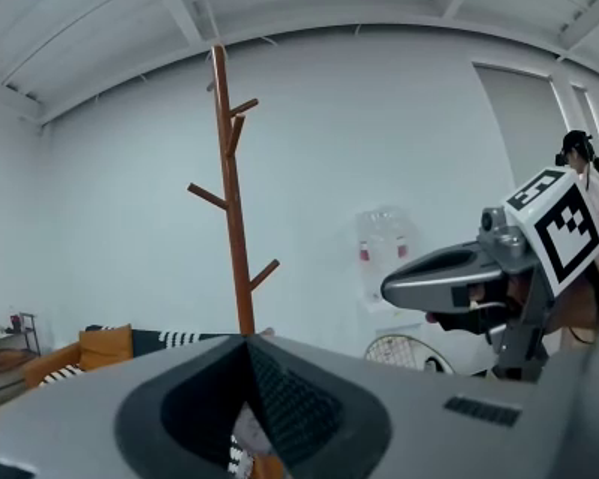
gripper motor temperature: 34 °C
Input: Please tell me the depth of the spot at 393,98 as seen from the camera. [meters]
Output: approx. 1.43 m
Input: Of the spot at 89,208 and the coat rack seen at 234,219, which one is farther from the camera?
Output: the spot at 89,208
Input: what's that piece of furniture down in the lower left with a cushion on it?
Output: a sofa
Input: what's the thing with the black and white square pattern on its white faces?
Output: a cube with fiducial markers
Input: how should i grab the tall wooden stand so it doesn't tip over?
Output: hold the main pole firmly, keep it upright
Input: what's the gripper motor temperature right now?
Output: the gripper motor is at 34 °C.
